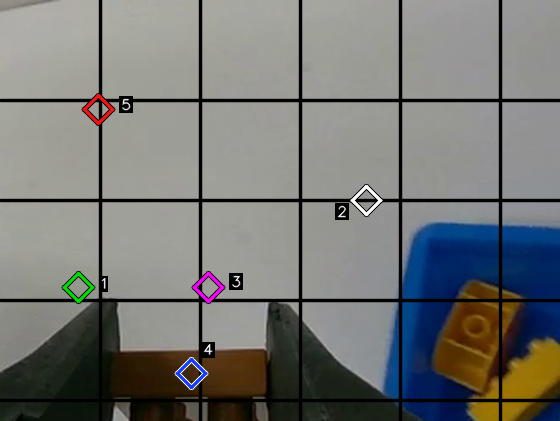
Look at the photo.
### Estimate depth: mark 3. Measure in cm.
53.1

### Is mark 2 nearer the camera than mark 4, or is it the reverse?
mark 4

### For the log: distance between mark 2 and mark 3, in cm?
14.0

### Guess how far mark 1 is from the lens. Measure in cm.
57.9

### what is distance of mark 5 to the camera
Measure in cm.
68.3

